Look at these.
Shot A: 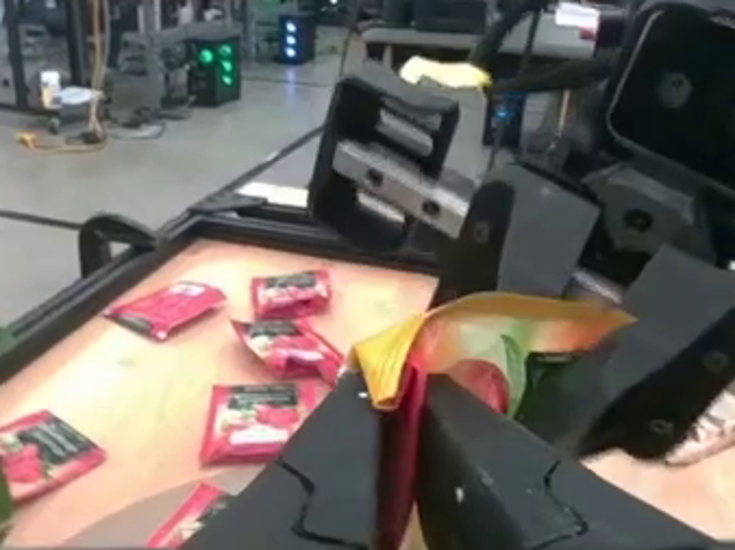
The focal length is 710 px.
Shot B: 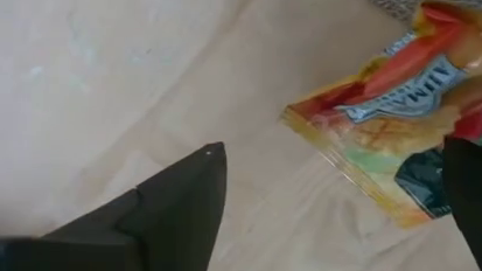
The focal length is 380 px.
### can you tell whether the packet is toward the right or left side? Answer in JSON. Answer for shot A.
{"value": "left"}

